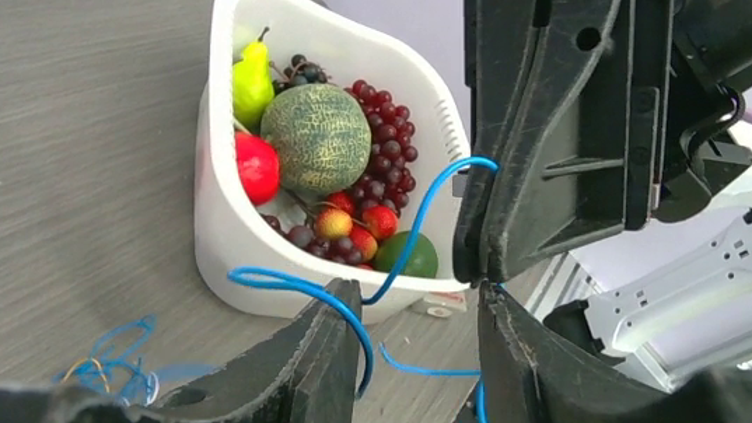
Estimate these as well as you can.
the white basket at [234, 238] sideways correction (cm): left: 14.4
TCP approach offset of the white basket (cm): 17.8
